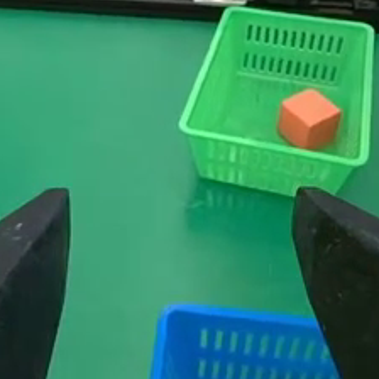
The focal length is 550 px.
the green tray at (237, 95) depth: 44 cm
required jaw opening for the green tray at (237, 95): 11 cm
